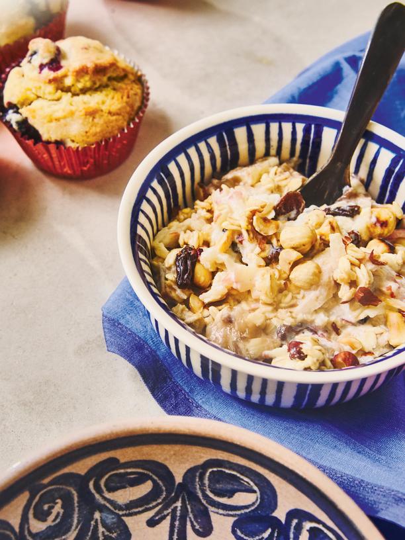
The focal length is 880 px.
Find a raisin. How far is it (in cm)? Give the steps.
Position in the image: (186, 266)
Edges: (182, 288), (189, 245)
Size in the image = sqrt((189 - 182)^2 + (288 - 245)^2) = 44 px
Actual size: about 1.9 cm
Distance = focal length * actual size / size in the image = 880 * 1.9 / 44 = 38.0 cm
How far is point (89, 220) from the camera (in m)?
0.50
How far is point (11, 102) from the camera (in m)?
0.50
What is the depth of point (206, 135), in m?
0.43
